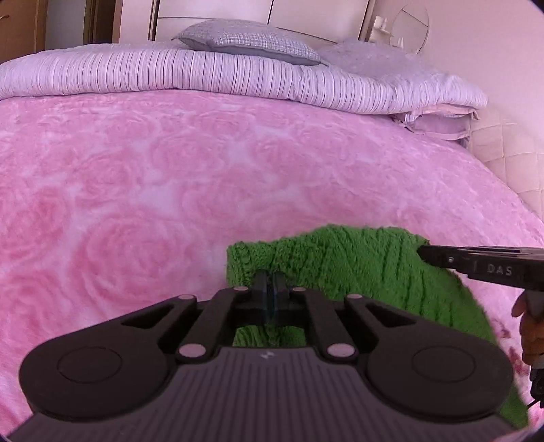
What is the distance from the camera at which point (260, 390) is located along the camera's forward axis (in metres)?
0.047

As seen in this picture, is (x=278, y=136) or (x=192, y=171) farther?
(x=278, y=136)

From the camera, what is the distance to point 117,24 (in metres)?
0.936

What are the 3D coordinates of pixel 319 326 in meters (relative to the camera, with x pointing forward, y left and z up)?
(0.073, -0.015, -0.033)

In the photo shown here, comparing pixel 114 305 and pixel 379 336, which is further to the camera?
pixel 114 305

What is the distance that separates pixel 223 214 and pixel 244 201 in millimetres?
35

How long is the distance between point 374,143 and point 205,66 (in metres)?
0.432

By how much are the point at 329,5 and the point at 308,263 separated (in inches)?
75.52

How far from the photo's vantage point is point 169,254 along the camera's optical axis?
202 millimetres

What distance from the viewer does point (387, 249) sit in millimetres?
196

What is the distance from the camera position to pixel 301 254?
7.13 inches

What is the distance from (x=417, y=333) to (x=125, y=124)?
18.68 inches

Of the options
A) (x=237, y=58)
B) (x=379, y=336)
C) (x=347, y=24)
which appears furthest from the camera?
(x=347, y=24)

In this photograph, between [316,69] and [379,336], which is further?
[316,69]

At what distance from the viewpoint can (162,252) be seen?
0.664ft

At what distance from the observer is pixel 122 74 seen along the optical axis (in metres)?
0.466

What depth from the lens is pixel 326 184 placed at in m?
0.357

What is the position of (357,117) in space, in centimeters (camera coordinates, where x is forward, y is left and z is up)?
(65.8, -25.2, 29.0)

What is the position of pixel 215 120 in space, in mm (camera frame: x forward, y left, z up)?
(444, 100, 184)

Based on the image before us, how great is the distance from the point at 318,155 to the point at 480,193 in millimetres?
486

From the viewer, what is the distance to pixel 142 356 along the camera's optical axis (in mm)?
54

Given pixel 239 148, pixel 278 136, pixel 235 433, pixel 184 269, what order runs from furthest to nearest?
pixel 278 136 > pixel 239 148 > pixel 184 269 > pixel 235 433

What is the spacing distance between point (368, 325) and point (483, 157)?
1.117 metres
